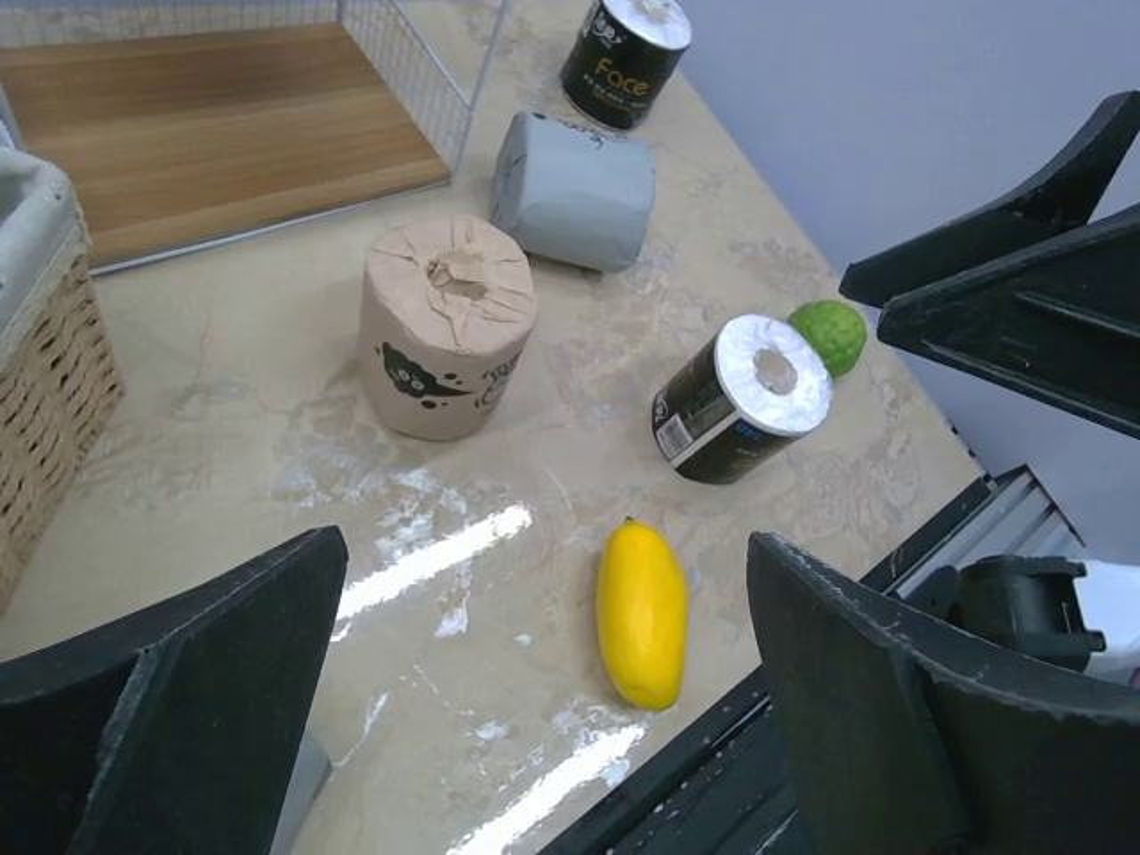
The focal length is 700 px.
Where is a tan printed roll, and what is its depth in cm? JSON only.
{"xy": [449, 303], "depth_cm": 40.6}
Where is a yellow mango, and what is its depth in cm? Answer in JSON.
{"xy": [643, 592], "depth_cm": 44.2}
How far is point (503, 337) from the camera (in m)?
0.412
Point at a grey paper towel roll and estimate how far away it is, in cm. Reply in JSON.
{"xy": [576, 187], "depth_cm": 53.2}
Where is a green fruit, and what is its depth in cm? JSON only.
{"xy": [832, 328], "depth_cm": 62.1}
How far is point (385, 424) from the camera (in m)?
0.483
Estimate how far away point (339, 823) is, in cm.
37.2
